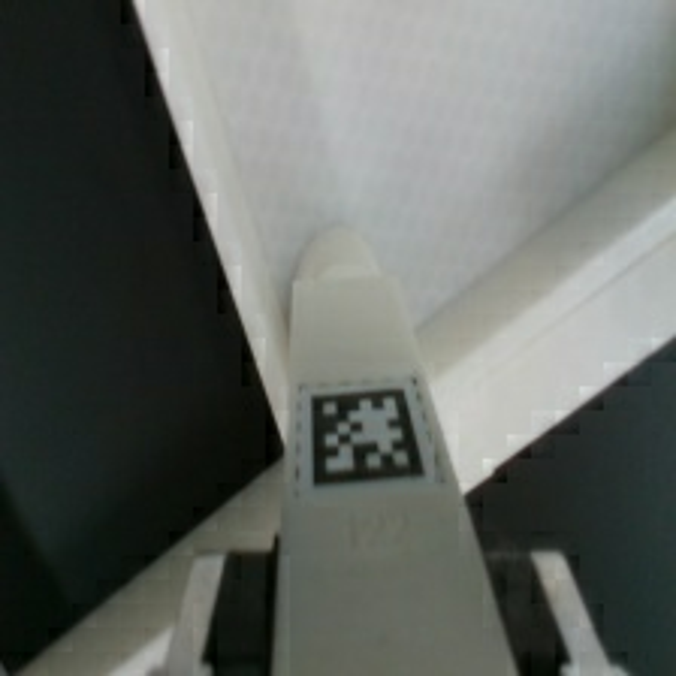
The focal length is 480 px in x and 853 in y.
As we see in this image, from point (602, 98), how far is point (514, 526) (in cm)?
10.2

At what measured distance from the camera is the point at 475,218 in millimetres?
172

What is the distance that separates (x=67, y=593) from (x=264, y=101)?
13.8 cm

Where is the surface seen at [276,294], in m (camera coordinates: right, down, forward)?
(-0.024, -0.008, 0.171)

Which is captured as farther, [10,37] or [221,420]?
[221,420]

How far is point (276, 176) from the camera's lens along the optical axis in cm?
16.2

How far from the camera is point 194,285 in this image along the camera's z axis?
0.17 m

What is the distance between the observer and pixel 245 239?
14.9 cm

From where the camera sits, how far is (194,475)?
18.6 centimetres

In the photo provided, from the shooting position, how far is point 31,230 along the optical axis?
0.16 metres

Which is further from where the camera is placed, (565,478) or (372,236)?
(565,478)

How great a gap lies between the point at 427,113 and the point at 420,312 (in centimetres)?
4.1

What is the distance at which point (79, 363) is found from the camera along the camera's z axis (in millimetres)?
173

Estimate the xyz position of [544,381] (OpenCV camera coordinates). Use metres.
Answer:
(0.067, 0.009, 0.160)

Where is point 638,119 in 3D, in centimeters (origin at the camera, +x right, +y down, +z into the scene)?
(10.4, -4.2, 16.8)

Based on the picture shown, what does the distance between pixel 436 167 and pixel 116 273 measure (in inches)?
4.46

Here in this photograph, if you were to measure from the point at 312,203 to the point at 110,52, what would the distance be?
69mm

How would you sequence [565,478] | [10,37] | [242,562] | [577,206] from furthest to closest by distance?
1. [565,478]
2. [577,206]
3. [10,37]
4. [242,562]

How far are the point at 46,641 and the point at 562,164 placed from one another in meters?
0.23

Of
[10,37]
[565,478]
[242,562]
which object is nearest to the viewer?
[242,562]

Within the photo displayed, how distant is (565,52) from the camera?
161 millimetres

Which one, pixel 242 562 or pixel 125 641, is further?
pixel 125 641

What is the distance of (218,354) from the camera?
0.578 ft
